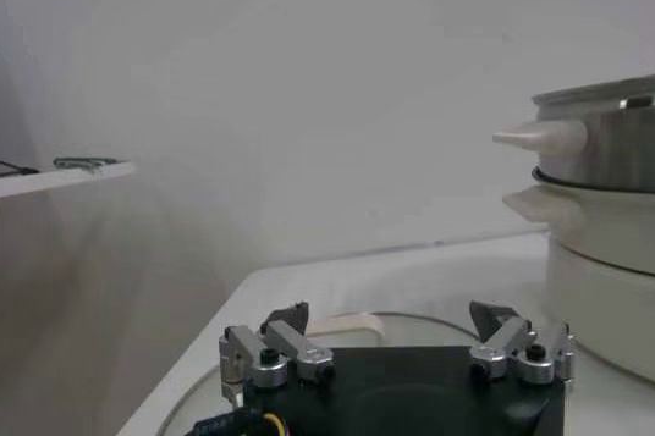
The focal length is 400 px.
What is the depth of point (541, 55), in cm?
62.5
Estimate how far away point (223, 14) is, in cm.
61.3
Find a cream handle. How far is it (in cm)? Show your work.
Pixel: (556, 138)
Edge pixels: (494, 140), (587, 137)
Size in pixels = sqrt((587 - 494)^2 + (140 - 137)^2) = 93 px
Actual size ≈ 7.5 cm
Depth = focal length * actual size / size in pixels = 400 * 7.5 / 93 = 32.3 cm
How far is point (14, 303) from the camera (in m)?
0.714
